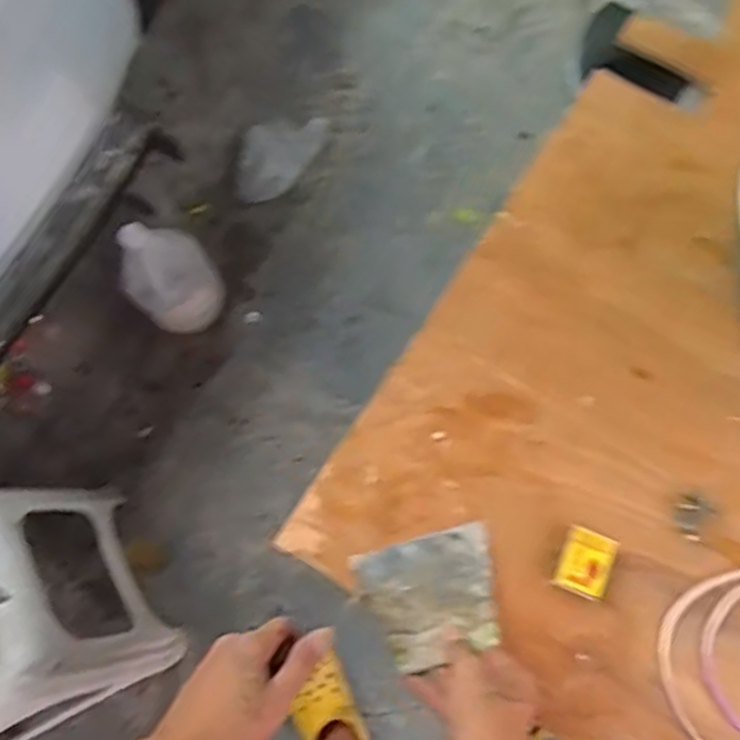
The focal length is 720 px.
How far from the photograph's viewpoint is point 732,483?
592 millimetres

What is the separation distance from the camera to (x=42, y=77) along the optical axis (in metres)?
1.015

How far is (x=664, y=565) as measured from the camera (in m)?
0.586

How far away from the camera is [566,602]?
595 millimetres

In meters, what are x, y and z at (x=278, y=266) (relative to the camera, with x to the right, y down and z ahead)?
(-0.190, -0.215, 1.499)

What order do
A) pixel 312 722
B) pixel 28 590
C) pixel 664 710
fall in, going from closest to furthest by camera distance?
pixel 664 710 < pixel 28 590 < pixel 312 722

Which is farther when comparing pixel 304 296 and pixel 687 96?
pixel 304 296

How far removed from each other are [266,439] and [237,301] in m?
0.291

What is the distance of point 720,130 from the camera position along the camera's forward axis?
26.90 inches

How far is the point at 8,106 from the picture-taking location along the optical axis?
986mm

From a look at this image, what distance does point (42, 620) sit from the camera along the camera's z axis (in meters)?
0.913

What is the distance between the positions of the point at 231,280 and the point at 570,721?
111.9 centimetres

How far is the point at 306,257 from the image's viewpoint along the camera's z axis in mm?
1506

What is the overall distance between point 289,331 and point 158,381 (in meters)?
0.282

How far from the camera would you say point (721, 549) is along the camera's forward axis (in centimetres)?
58.3

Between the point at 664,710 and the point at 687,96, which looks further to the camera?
the point at 687,96

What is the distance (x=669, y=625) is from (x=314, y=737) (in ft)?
2.658

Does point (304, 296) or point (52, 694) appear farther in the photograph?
point (304, 296)

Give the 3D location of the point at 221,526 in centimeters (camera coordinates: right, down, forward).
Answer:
(-28.5, 30.0, 138.2)

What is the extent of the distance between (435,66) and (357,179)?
32.4 cm

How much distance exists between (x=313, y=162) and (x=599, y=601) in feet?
3.907

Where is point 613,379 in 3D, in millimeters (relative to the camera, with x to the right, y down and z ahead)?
(212, 9, 627)

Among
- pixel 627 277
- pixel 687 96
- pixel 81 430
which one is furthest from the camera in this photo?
pixel 81 430
